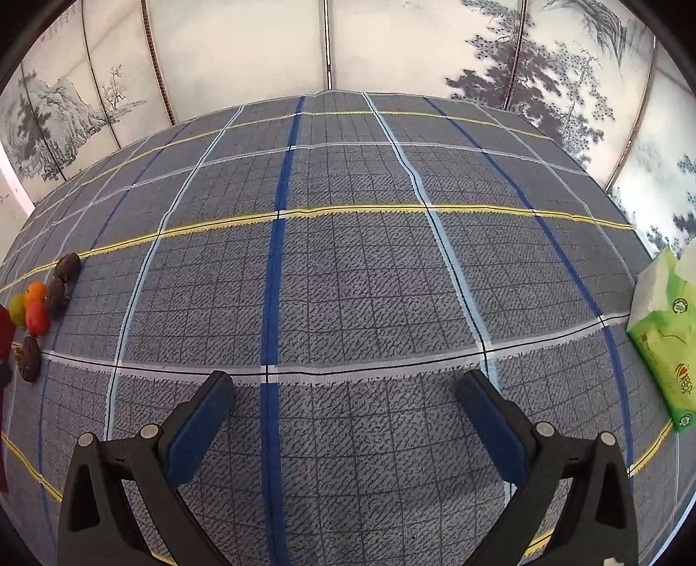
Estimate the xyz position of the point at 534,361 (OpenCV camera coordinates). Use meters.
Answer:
(0.097, 0.034, 0.110)

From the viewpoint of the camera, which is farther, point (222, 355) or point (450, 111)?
point (450, 111)

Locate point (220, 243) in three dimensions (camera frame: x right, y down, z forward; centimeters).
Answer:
(-8.3, -3.4, 16.2)

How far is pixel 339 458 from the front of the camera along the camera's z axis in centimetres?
9.3

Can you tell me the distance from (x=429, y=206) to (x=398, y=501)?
177 millimetres

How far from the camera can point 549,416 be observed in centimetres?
9.4

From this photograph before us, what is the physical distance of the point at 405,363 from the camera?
11.5 cm

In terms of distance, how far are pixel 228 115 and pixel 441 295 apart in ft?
1.385

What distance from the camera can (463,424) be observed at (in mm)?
98

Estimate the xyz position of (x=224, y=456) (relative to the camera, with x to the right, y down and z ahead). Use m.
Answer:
(-0.053, 0.070, 0.092)

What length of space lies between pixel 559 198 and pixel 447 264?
18.2 cm

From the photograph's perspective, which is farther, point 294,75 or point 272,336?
point 294,75

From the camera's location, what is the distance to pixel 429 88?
20.71 inches

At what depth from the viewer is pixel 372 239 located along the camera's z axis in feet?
0.517

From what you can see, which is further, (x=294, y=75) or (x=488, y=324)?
(x=294, y=75)

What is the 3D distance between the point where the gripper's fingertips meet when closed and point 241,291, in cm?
7.1

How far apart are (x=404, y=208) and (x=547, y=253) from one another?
0.111 meters

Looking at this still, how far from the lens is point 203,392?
8.6cm

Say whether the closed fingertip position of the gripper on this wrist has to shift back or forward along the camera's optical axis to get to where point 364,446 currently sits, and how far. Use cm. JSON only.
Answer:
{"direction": "back", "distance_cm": 3.4}

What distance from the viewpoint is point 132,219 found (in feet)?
0.620

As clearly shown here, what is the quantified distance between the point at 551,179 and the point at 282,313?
310 millimetres

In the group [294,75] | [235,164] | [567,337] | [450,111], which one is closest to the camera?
[567,337]

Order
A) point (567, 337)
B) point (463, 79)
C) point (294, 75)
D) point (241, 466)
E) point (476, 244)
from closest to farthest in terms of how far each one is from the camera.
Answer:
point (241, 466) → point (567, 337) → point (476, 244) → point (463, 79) → point (294, 75)

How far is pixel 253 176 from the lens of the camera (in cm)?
20.5

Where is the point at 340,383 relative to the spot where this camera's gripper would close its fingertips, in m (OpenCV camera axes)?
(-0.003, 0.001, -0.018)

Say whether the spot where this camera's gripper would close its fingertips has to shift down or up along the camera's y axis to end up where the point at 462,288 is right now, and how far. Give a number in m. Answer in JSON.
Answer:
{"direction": "up", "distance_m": 0.041}

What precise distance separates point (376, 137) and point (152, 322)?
0.258 metres
